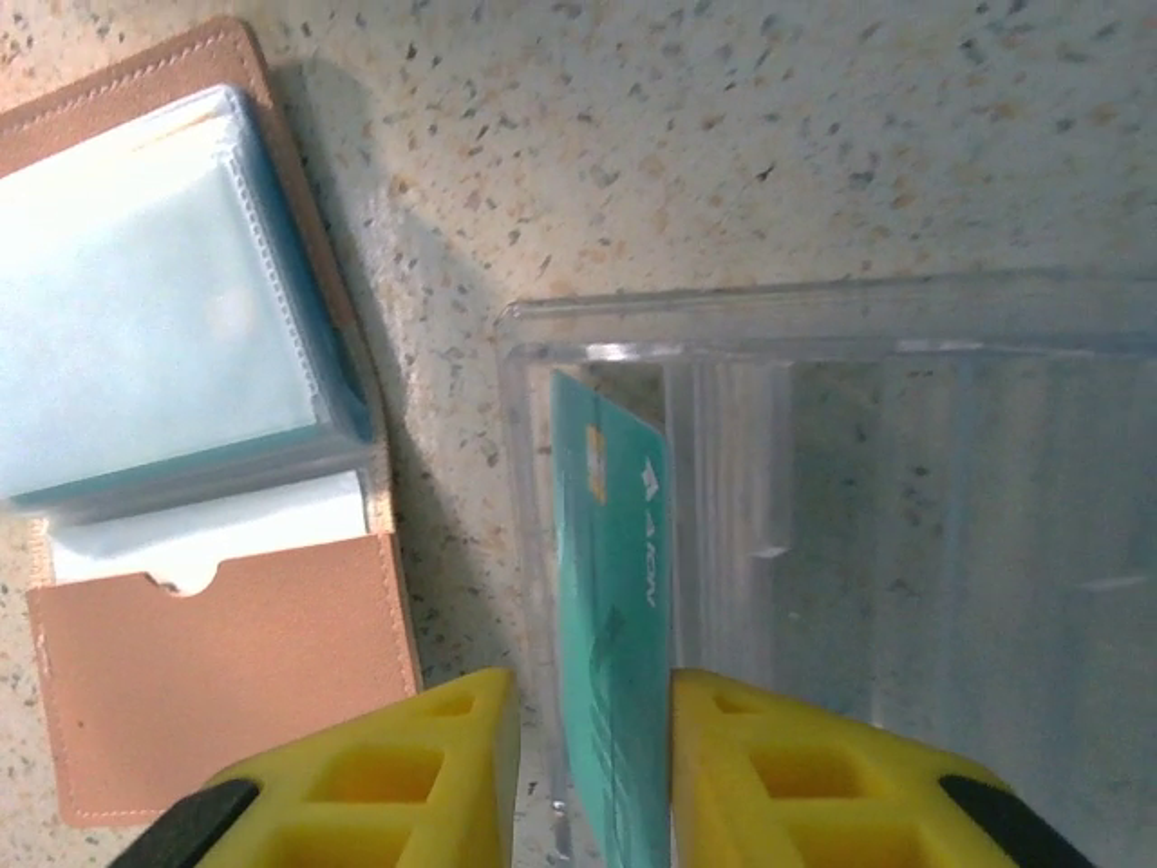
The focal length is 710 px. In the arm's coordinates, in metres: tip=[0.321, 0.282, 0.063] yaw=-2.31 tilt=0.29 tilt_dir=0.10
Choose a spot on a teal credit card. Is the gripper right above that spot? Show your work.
Teal credit card: pixel (615, 599)
Going straight down, the gripper lands at: (593, 697)
Gap right in the image ≈ 0.003 m
Gap up in the image ≈ 0.015 m
Image right, in the arm's axes = (cos(yaw), sin(yaw)) = (cos(-2.31), sin(-2.31)) = (-0.674, -0.739)
Image up, in the arm's axes = (-sin(yaw), cos(yaw)) = (0.739, -0.674)
Move = gap right · image right + gap up · image up = 0.003 · (-0.674, -0.739) + 0.015 · (0.739, -0.674) = (0.009, -0.012) m
Goal = tip + move = (0.321, 0.282) + (0.009, -0.012) = (0.330, 0.270) m
Distance to move = √(0.009² + (-0.012)²) = 0.015 m
Lined up (within 0.02 m)? 0.015 < 0.02, so yes
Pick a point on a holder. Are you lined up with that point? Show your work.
Holder: pixel (219, 688)
Going straight down, the gripper lands at: (593, 697)
Gap right in the image ≈ -0.091 m
Gap up in the image ≈ -0.034 m
Image right, in the arm's axes = (cos(yaw), sin(yaw)) = (cos(-2.31), sin(-2.31)) = (-0.674, -0.739)
Image up, in the arm's axes = (-sin(yaw), cos(yaw)) = (0.739, -0.674)
Move = gap right · image right + gap up · image up = -0.091 · (-0.674, -0.739) + (-0.034) · (0.739, -0.674) = (0.036, 0.090) m
Goal = tip + move = (0.321, 0.282) + (0.036, 0.090) = (0.357, 0.372) m
Distance to move = √(0.036² + 0.090²) = 0.097 m
Lined up (within 0.02 m)? 0.097 ≥ 0.02, so no
